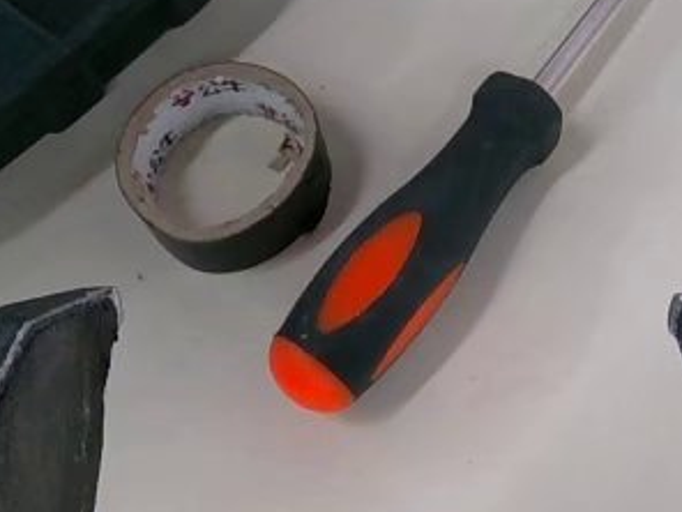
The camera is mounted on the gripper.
**Panning which way, right or left, would be sensible if you want the tape roll at (220, 91) centred in the shot?
A) right
B) left**
B

**Keeping the screwdriver at (388, 280) visible while masking the tape roll at (220, 91), from which side of the image should a card slide in: left or right?
A) right
B) left**
B

